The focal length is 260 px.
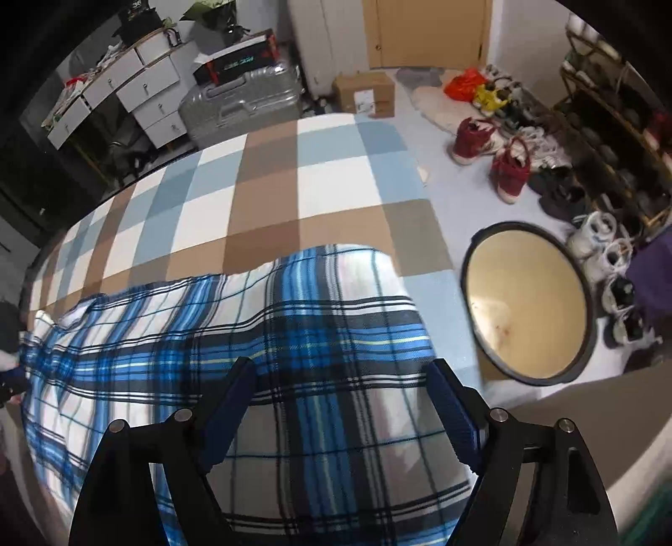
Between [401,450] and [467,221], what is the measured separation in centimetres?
70.4

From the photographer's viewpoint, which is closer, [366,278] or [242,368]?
[242,368]

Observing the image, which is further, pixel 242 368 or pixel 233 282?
pixel 233 282

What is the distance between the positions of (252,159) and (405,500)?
302 mm

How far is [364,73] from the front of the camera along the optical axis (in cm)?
79.1

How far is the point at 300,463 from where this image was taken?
4.16 inches

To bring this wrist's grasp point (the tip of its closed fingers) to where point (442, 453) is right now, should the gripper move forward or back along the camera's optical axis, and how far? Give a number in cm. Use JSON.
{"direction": "back", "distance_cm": 2.5}

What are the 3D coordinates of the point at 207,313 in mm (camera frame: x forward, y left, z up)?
(160, 94, -16)

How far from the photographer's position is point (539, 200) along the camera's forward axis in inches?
26.28

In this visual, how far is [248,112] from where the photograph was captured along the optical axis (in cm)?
73.3

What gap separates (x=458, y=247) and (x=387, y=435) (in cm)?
63.3

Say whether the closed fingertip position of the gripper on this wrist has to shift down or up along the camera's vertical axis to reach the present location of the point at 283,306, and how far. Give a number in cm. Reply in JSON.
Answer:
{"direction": "up", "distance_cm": 2.8}

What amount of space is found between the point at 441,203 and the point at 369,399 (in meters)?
0.71

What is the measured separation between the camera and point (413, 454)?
0.10m

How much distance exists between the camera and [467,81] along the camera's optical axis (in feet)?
2.78

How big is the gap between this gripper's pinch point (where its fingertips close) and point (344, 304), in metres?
0.03

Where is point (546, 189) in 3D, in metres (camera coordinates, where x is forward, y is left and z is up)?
(0.633, -0.665, 0.338)

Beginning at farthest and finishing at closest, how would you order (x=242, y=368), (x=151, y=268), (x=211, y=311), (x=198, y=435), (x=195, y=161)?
(x=195, y=161)
(x=151, y=268)
(x=211, y=311)
(x=242, y=368)
(x=198, y=435)

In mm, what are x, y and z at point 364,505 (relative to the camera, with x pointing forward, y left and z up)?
(92, -9, -101)

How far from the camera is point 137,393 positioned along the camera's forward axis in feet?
0.42

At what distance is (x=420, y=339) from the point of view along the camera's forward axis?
13.2 cm

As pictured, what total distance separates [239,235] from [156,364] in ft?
0.39

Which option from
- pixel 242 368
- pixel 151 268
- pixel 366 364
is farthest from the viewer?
pixel 151 268

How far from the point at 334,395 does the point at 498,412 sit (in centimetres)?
7.6

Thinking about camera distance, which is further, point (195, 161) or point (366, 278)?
point (195, 161)

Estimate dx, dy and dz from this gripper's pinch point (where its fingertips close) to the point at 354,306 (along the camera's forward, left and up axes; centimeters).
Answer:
(1.1, -0.3, 2.8)

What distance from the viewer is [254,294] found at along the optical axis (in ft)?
0.52
